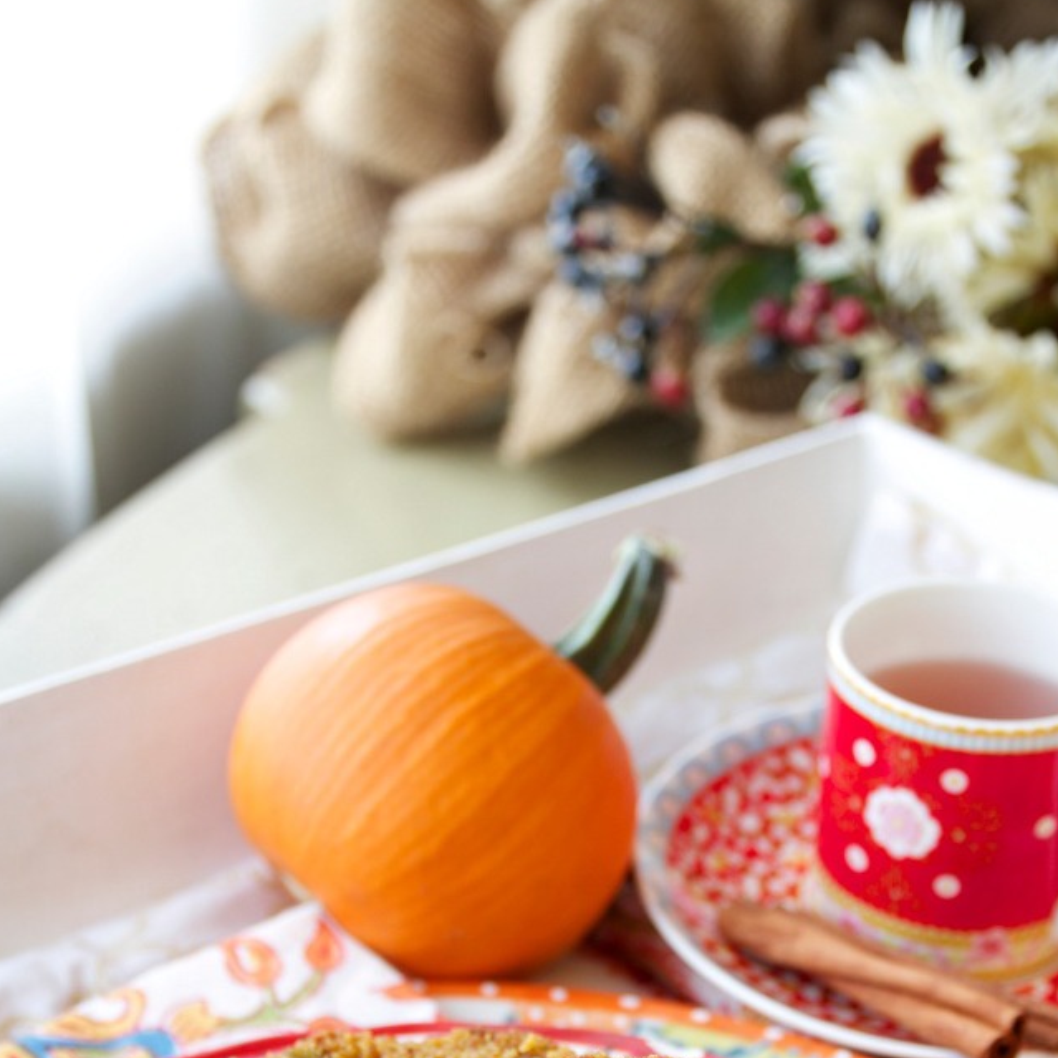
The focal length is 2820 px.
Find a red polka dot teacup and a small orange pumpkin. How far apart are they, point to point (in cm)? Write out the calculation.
Red polka dot teacup: pixel (976, 775), depth ≈ 55.5 cm
Small orange pumpkin: pixel (446, 770), depth ≈ 56.4 cm
Difference across the image ≈ 10.5 cm
Depth difference = 56.4 - 55.5 = 0.9 cm
Straight-line distance = √(difference across the image² + depth difference²) = √(10.5² + 0.9²) = 10.5 cm
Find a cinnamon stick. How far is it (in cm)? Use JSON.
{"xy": [901, 984], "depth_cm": 56.8}
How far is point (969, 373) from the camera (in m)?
0.730
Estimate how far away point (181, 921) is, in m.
0.601
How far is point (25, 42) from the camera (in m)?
0.752
